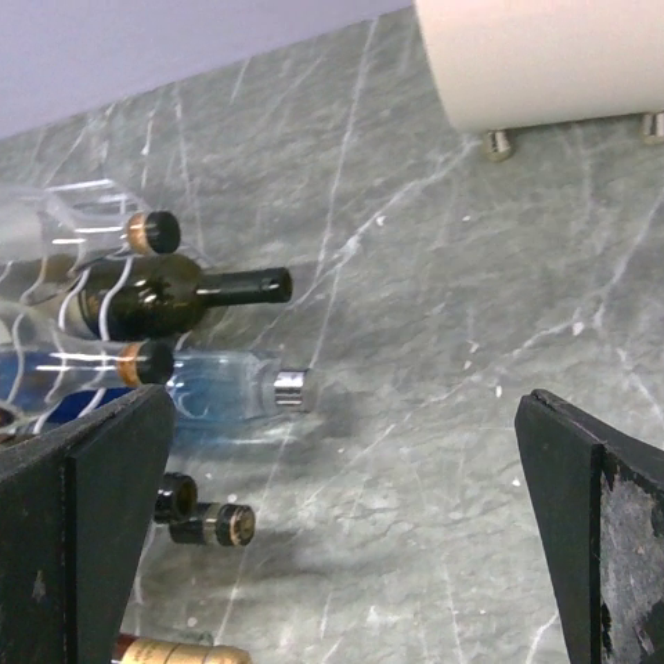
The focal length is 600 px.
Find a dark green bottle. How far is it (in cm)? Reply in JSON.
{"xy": [166, 296], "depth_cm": 49.9}
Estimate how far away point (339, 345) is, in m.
0.502
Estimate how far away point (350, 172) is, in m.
0.566
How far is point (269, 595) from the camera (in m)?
0.443
